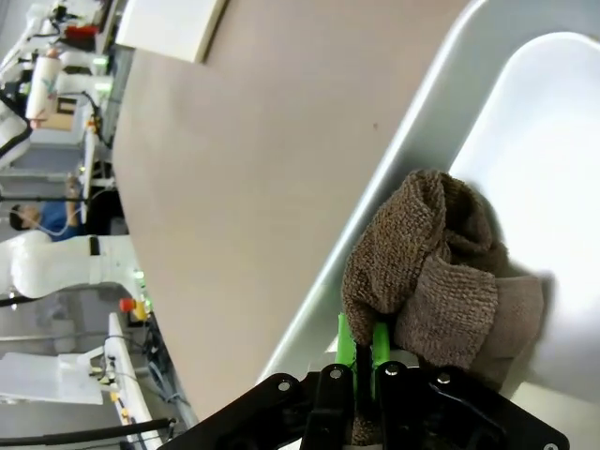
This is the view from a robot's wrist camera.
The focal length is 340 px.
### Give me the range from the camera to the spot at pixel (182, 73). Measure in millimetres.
380 millimetres.

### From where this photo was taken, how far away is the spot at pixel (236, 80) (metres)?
0.274 metres.

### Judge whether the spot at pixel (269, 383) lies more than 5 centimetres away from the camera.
Yes.

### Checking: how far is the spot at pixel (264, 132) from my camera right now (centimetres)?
24.1 centimetres.

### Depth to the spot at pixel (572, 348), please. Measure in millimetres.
92 millimetres.

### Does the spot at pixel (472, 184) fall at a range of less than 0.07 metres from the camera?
No.

